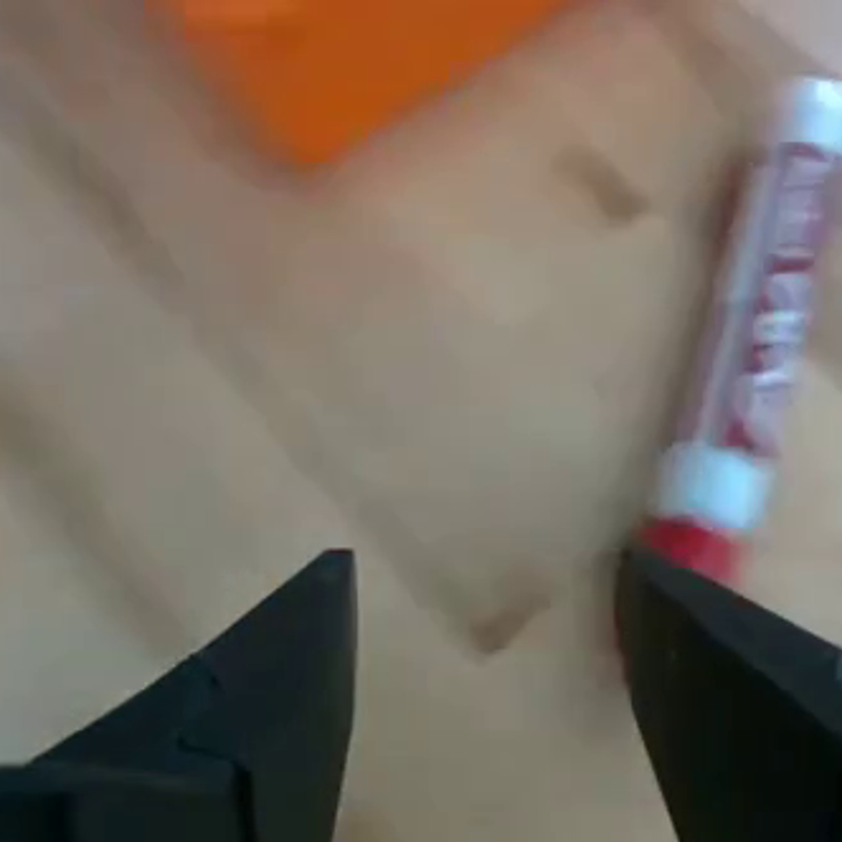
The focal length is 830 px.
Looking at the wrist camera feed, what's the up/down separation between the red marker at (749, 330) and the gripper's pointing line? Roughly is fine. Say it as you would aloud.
Two centimetres up.
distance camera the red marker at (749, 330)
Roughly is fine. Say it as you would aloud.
Fifteen centimetres.
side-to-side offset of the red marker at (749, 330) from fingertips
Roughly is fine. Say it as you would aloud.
Five centimetres to the right.
